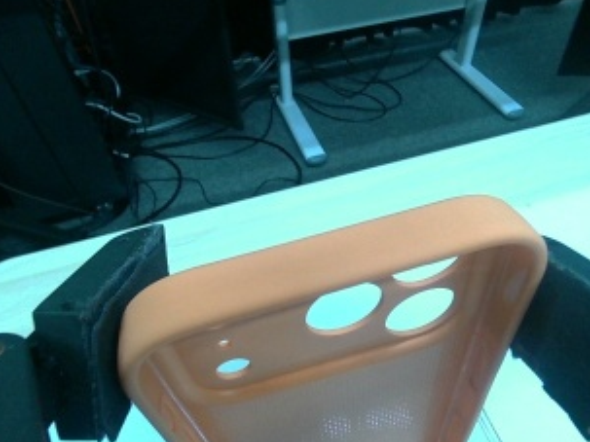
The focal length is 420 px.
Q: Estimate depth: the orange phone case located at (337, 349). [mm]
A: Relative to the camera, the orange phone case located at (337, 349) sits at a depth of 87 millimetres.
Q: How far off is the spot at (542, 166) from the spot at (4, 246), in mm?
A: In the real scene, the spot at (4, 246) and the spot at (542, 166) are separated by 1327 millimetres, point to point.
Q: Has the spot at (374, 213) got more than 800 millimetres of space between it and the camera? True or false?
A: false
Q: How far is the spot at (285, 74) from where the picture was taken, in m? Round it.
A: The spot at (285, 74) sits 1.50 metres from the camera.
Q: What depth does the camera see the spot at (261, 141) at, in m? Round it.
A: The camera is separated from the spot at (261, 141) by 1.48 metres.
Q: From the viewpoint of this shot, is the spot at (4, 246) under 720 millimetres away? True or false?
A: false
